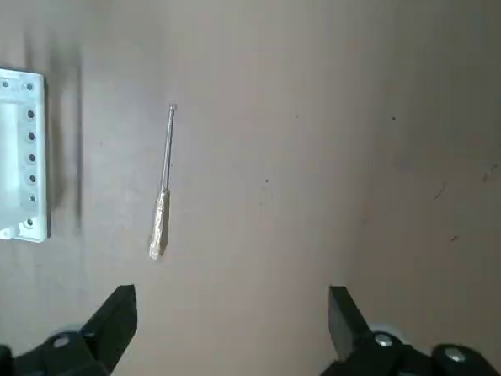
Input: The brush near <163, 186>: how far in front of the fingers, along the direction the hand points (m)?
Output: 0.25 m.
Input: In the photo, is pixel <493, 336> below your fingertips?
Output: Yes.
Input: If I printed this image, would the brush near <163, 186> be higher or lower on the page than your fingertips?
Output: In the image, the brush near <163, 186> appears higher than the fingertips.
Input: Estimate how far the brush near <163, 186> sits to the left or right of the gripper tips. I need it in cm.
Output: That's 10 cm left.
